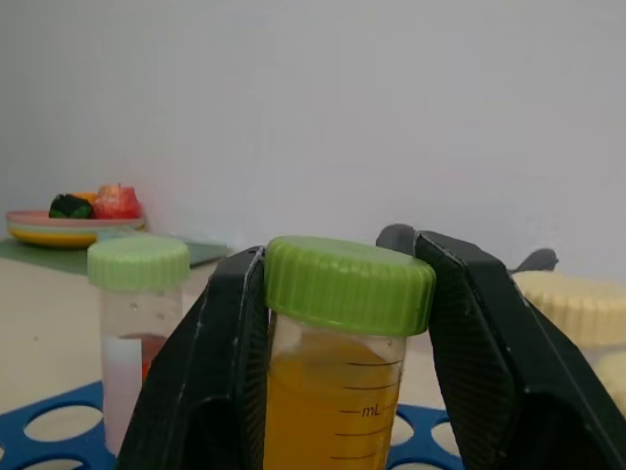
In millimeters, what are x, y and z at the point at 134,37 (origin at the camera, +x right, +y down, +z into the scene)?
(-303, -335, 762)

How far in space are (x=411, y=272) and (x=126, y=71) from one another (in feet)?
2.69

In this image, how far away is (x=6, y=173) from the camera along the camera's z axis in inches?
34.55

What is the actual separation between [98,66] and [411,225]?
604 millimetres

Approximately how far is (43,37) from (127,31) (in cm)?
17.9

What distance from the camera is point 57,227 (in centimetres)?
65.1

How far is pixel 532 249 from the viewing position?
542mm

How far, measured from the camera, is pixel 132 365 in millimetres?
145

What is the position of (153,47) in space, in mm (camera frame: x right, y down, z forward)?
(-269, -316, 756)

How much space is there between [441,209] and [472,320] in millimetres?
526

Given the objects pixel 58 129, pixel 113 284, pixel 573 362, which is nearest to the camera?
pixel 573 362

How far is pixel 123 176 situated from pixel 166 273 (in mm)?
717

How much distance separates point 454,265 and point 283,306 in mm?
31

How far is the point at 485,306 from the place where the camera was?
0.07 metres

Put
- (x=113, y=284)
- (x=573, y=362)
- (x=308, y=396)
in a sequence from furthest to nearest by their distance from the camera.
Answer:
(x=113, y=284), (x=308, y=396), (x=573, y=362)

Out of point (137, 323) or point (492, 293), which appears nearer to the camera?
point (492, 293)

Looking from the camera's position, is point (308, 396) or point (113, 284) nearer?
point (308, 396)

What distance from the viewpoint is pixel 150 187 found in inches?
30.64

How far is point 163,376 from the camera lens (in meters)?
0.06

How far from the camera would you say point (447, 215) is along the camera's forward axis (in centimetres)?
57.6

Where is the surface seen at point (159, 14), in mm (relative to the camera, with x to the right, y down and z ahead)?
(-255, -368, 749)

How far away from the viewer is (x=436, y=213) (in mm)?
581

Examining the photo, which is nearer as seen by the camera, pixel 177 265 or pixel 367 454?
pixel 367 454
